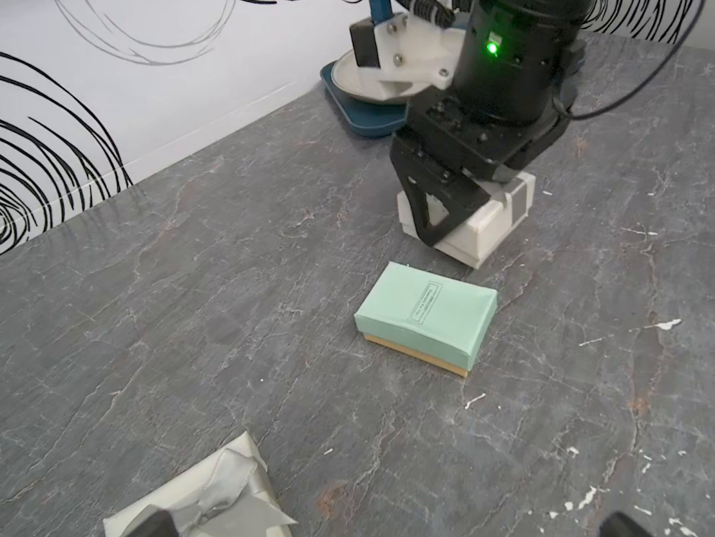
What length does the mint-green box @ (428,318) have? Tell me briefly. Somewhere around 0.081 metres.
Jaw opening for the mint-green box @ (428,318)? Answer in a sentence. I'd put it at 0.053 metres.
Tell me the distance from the camera to the grey bow @ (248,525). Answer in a sentence. I'd estimate 0.194 metres.
Please tell me whether the mint-green box @ (428,318) or the grey ribbon @ (518,201) is farther from the camera. Tell me briefly. Probably the grey ribbon.
